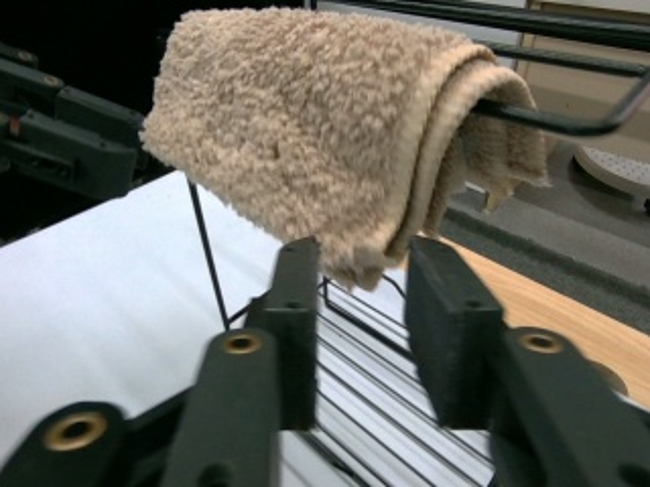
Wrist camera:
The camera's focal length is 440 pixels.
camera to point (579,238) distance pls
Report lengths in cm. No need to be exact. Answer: 144 cm
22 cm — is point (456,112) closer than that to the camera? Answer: Yes
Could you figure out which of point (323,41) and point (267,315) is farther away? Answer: Point (323,41)
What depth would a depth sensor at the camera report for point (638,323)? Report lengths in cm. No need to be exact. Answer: 117 cm
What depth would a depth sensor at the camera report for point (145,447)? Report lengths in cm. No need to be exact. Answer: 6 cm
